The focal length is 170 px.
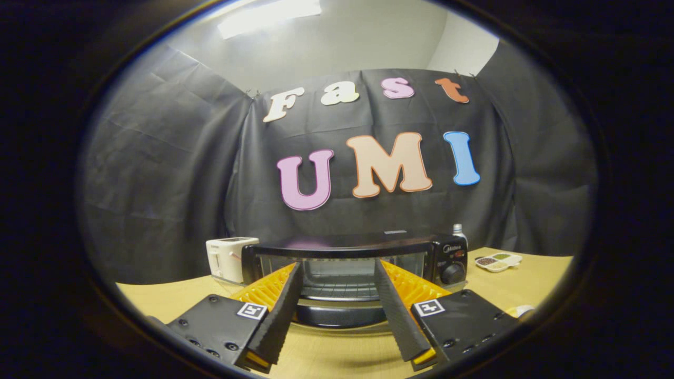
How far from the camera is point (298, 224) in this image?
0.749 metres

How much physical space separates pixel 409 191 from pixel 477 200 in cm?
35.3

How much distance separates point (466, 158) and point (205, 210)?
1298 mm

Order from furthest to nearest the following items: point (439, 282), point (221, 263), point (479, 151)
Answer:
1. point (479, 151)
2. point (221, 263)
3. point (439, 282)

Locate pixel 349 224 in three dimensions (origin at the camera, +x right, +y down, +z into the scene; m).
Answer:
(0.034, 0.134, 0.705)

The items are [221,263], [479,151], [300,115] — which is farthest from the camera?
[300,115]

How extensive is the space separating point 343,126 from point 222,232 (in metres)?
0.890

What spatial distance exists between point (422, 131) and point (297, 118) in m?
0.677

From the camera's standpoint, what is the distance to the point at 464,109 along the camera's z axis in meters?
0.678

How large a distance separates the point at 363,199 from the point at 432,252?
0.522 m

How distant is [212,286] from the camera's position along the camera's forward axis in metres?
0.343

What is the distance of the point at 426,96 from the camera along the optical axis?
2.428 feet

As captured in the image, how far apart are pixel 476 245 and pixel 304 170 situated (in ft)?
2.996

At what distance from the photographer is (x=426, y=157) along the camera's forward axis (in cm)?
68.6

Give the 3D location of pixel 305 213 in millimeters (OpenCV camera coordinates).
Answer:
(-160, 90, 750)

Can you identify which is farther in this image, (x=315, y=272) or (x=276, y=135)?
(x=276, y=135)

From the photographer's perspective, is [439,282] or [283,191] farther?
[283,191]

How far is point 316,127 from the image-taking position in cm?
82.1

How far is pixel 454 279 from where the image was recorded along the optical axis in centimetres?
16.6

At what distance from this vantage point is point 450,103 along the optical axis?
2.301 ft

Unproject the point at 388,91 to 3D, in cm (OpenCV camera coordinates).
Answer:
(27.2, -69.6, 79.2)

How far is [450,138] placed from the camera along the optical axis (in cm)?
67.2

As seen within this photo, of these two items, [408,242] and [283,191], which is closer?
[408,242]
